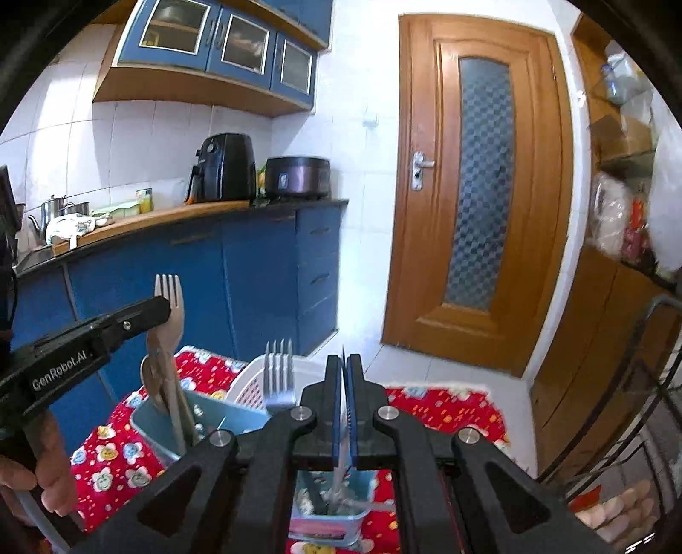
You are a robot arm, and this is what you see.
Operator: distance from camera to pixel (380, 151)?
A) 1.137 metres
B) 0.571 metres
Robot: A
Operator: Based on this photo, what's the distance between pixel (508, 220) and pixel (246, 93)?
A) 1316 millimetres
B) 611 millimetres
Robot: A
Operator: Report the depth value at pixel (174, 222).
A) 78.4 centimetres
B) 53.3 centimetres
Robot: B
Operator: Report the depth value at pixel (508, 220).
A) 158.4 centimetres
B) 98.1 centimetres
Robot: B
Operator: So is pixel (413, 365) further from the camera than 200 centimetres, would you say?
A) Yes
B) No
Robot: B
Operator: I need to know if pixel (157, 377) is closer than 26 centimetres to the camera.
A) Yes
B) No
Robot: A
